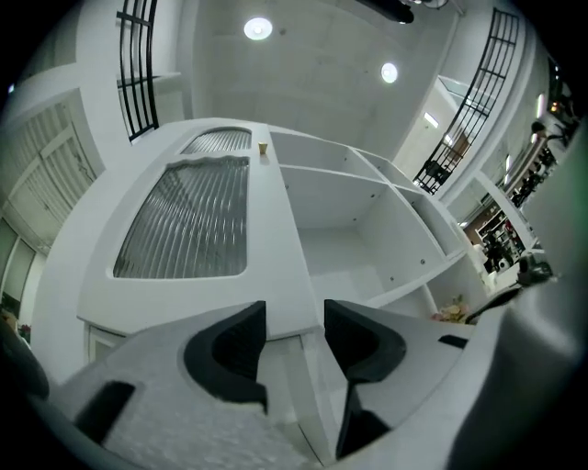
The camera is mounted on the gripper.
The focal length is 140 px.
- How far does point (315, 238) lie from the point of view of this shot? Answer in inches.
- Around 20.2 inches.
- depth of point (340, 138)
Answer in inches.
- Around 164.7 inches.
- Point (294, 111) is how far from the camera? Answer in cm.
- Around 352.2 centimetres.
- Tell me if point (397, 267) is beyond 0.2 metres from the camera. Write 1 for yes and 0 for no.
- 1
